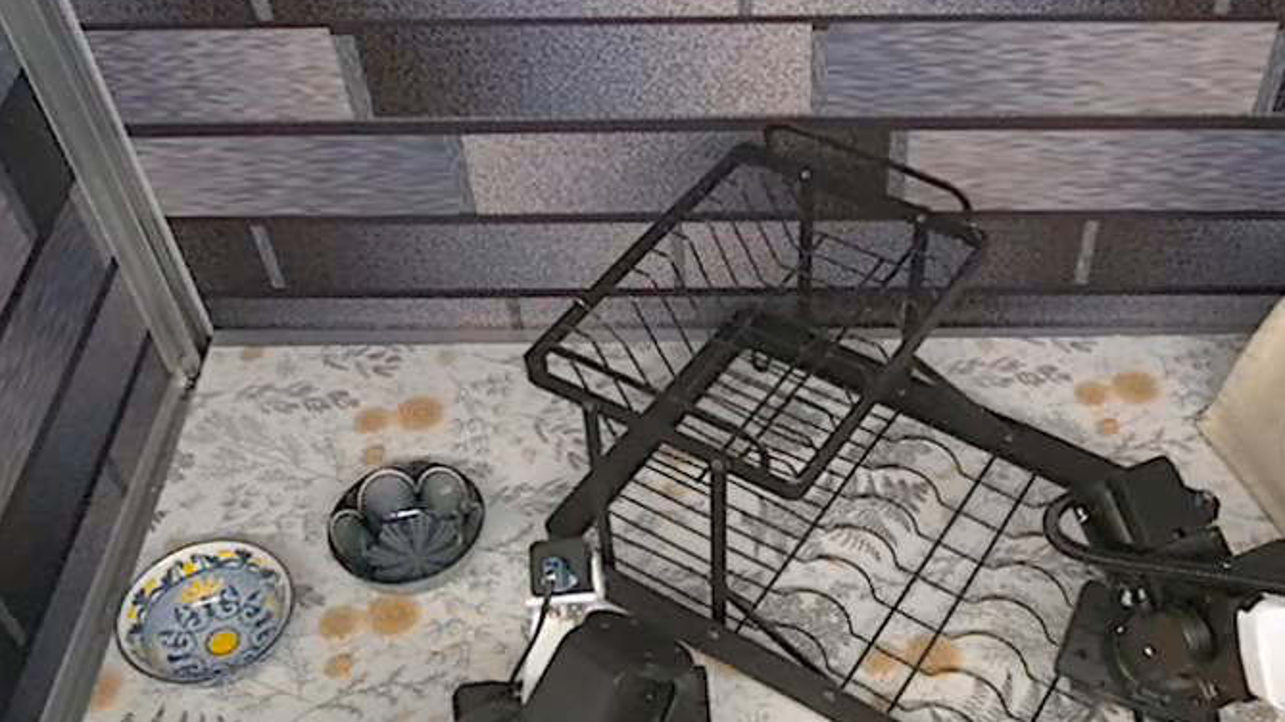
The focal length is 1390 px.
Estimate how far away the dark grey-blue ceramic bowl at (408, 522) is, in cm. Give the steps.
Physical size ≈ 12.3 cm
Opposite edges: (327, 522), (488, 522)
Size in the image = 488 - 327 = 161 px
Depth = focal length * physical size / size in the image = 1390 * 12.3 / 161 = 106.2 cm
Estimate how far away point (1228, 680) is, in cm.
68.5
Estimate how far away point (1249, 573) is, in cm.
70.1
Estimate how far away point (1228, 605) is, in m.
0.679
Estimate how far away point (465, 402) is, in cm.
119.4
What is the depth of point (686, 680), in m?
0.647
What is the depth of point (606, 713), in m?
0.624
